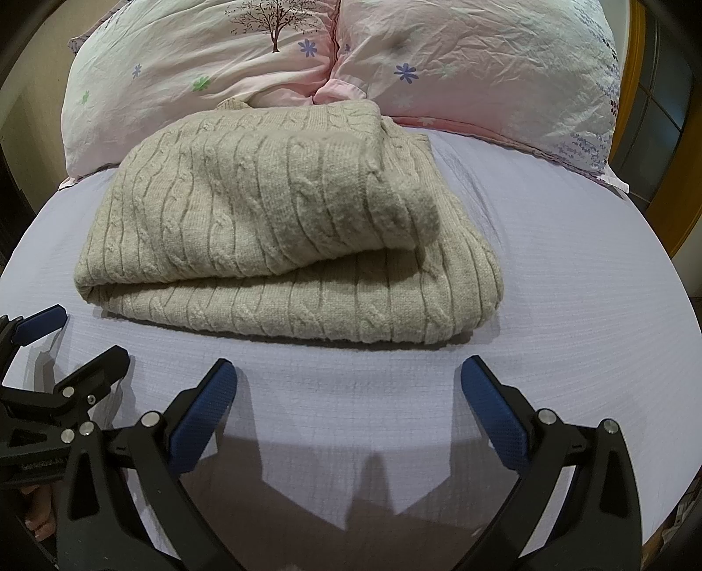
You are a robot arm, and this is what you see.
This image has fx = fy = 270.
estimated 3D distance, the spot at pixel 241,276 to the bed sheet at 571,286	18.4 cm
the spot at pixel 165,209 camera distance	9.8 cm
